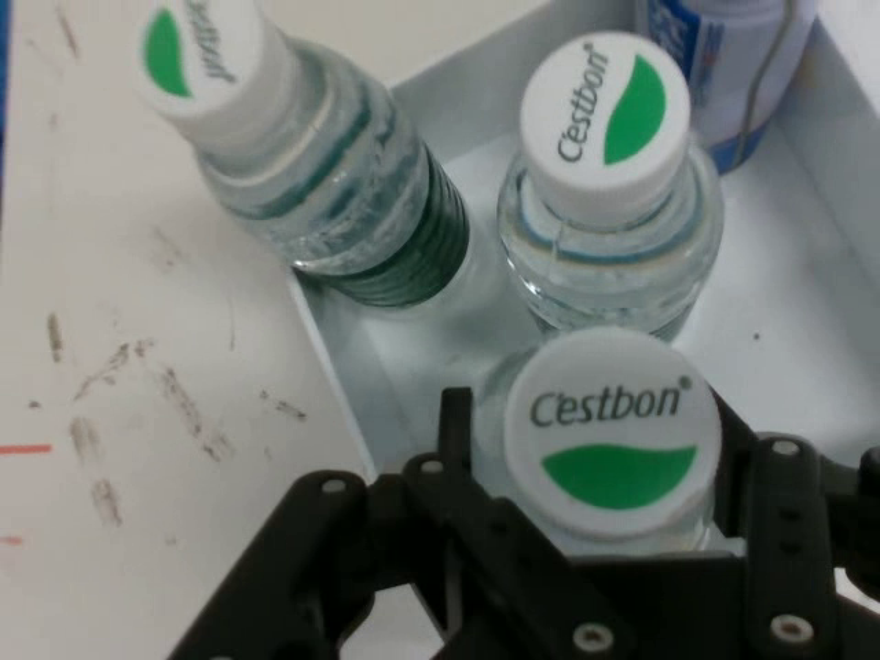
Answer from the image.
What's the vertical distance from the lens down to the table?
The camera is 13 inches above the table.
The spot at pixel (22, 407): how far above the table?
Measured up from the table, the spot at pixel (22, 407) is at 0 inches.
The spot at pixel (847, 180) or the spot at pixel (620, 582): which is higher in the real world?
The one that's higher is the spot at pixel (620, 582).
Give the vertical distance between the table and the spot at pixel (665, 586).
Measured up from the table, the spot at pixel (665, 586) is at 9 inches.
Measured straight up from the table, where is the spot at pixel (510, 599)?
The spot at pixel (510, 599) is 9 inches above the table.
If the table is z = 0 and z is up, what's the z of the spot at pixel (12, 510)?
Relative to the table, the height of the spot at pixel (12, 510) is 0 inches.
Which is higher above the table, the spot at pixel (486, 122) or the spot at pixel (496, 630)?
Of the spot at pixel (486, 122) and the spot at pixel (496, 630), the spot at pixel (496, 630) is higher.
